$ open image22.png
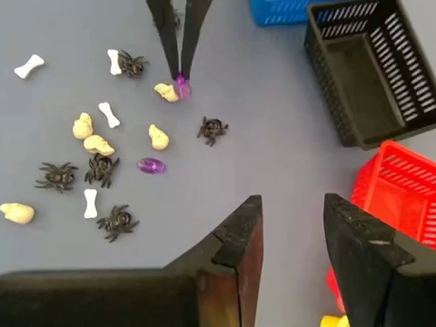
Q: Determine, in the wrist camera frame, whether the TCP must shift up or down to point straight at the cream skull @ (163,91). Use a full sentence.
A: Aiming the end effector at the cream skull @ (163,91) requires, in the camera image, a move up.
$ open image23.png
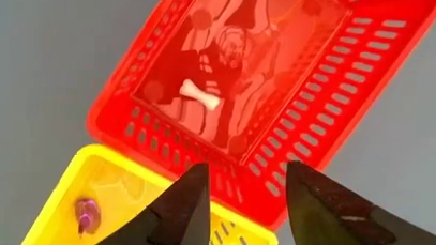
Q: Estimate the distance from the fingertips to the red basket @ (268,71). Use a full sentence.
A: The gap from the gripper tips to the red basket @ (268,71) is around 12.4cm.
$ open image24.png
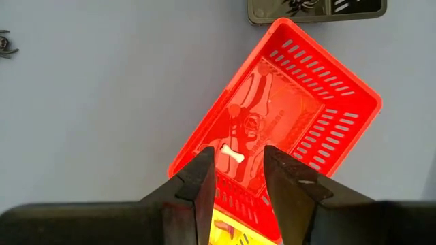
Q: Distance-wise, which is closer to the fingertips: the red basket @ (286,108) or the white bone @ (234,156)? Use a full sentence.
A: Of the red basket @ (286,108) and the white bone @ (234,156), the fingers are closer to the white bone.
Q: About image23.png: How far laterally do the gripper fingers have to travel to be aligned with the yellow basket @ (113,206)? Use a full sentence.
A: In the left-right direction, the yellow basket @ (113,206) is displaced from the claw by 7.4cm left.
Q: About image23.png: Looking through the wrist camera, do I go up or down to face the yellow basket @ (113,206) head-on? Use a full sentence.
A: In the wrist camera frame, the gripper points at the yellow basket @ (113,206) by going down.
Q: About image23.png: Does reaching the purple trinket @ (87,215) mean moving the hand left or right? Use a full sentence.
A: To grasp the purple trinket @ (87,215), the jaws have to slide left.
